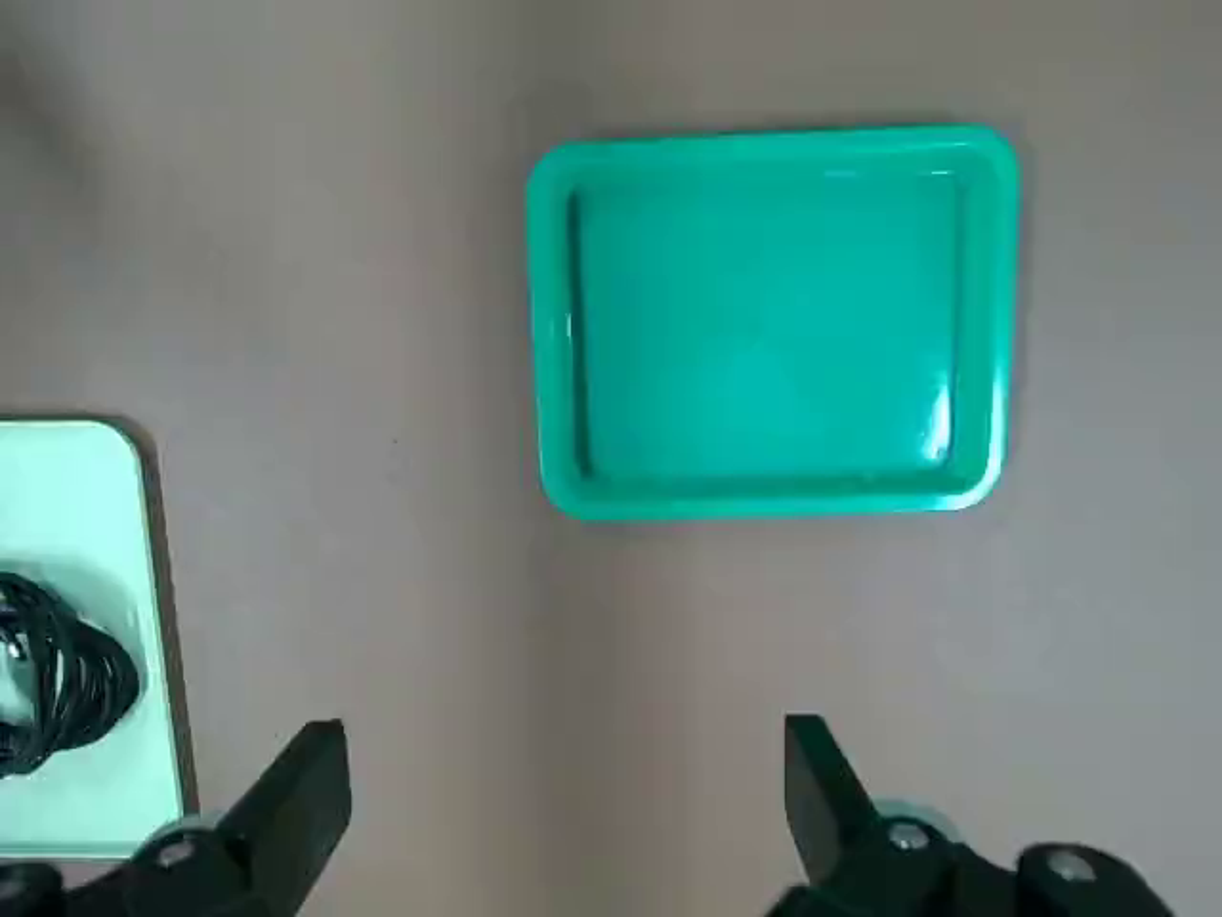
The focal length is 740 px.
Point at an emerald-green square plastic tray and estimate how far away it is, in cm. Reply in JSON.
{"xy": [774, 314], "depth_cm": 54.2}
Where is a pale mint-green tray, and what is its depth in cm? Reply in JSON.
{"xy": [73, 520], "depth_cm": 59.0}
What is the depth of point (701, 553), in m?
0.576
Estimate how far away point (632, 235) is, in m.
0.536
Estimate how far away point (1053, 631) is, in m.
0.574
